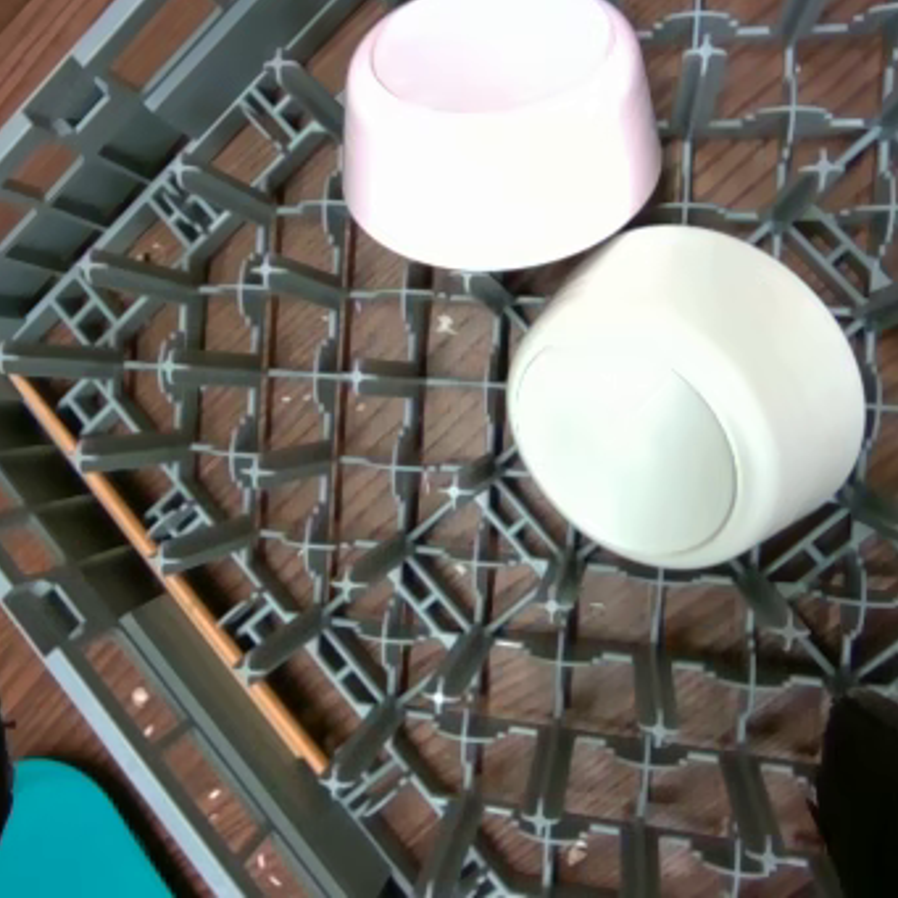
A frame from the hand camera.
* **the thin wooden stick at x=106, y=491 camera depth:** 40 centimeters
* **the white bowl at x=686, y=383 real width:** 11 centimeters
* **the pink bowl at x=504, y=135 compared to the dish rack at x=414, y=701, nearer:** the pink bowl
